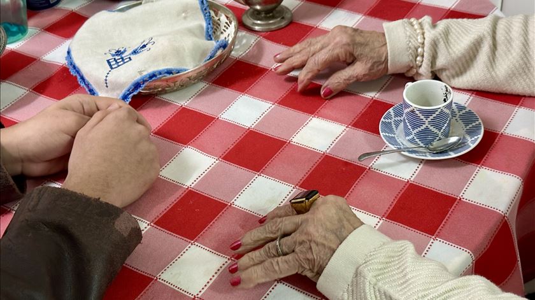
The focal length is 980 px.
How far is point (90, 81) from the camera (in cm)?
122.2
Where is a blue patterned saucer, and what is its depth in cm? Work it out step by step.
Location: (458, 128)
Endpoints: (380, 132), (482, 132)
Span in pixels = 482 - 380 = 102 px
Actual span ≈ 11.8 cm
Depth = focal length × actual span / span in pixels = 980 × 11.8 / 102 = 113.4 cm
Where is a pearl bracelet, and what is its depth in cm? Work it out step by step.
Location: (419, 40)
Endpoints: (414, 18), (420, 65)
Span in pixels = √((420 - 414)² + (65 - 18)²) = 47 px
Actual span ≈ 5.9 cm
Depth = focal length × actual span / span in pixels = 980 × 5.9 / 47 = 123.0 cm
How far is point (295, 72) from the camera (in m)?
1.280
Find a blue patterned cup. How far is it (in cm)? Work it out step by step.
Location: (427, 111)
Endpoints: (422, 145), (430, 79)
Span in pixels = √((430 - 422)² + (145 - 79)²) = 66 px
Actual span ≈ 7.5 cm
Depth = focal length × actual span / span in pixels = 980 × 7.5 / 66 = 111.4 cm
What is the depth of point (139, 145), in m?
1.120
